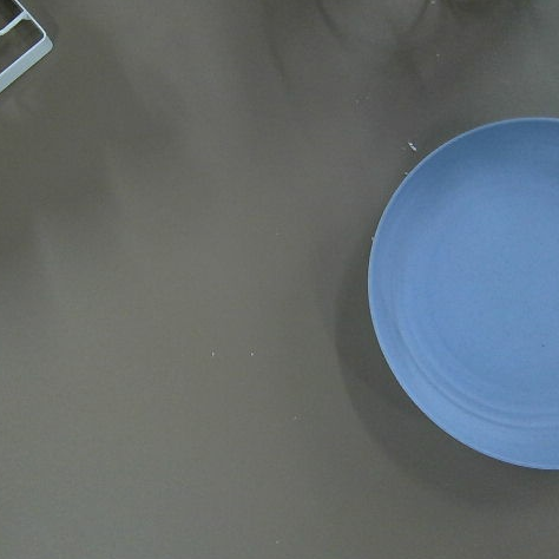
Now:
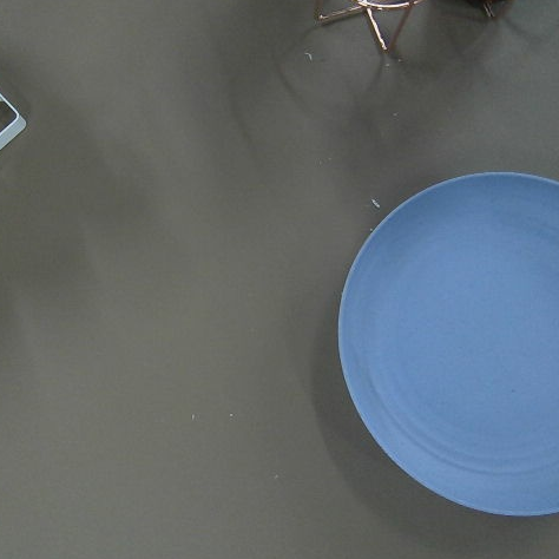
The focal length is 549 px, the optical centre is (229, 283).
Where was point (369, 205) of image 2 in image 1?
[405, 148]
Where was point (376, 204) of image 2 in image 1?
[413, 147]
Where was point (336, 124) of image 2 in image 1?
[377, 61]
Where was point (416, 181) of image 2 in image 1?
[457, 125]
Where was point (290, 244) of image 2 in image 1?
[322, 184]
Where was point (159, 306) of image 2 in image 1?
[183, 240]
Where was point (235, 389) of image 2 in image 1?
[257, 329]
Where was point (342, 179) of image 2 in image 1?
[380, 119]
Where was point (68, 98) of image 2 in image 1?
[98, 21]
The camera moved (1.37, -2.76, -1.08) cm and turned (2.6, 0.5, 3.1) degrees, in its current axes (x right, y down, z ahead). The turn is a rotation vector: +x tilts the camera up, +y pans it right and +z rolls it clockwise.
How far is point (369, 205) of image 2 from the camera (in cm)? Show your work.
Match in image 1: (405, 148)
Lens distortion: small
Without the rotation = (405, 148) rotated by (-2.6, -0.5, -3.1) degrees = (391, 165)
Shift in y = 165 - 205 = -40 px
Pixels from centre = 165 - 283 = -118 px
Depth = (focal length * move down - pixels from centre * move ahead) / shift = (549 * (-2.76) - (-118) * (-1.08)) / (-40) = (-1515.24 - 127.44) / (-40) = -1642.68 / (-40) = 41.1 cm
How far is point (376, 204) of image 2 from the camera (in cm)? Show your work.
Match in image 1: (413, 147)
Lens distortion: small
Without the rotation = (413, 147) rotated by (-2.6, -0.5, -3.1) degrees = (399, 164)
Shift in y = 164 - 204 = -40 px
Pixels from centre = 164 - 283 = -119 px
Depth = (focal length * move down - pixels from centre * move ahead) / shift = (549 * (-2.76) - (-119) * (-1.08)) / (-40) = (-1515.24 - 128.52) / (-40) = -1643.76 / (-40) = 41.1 cm
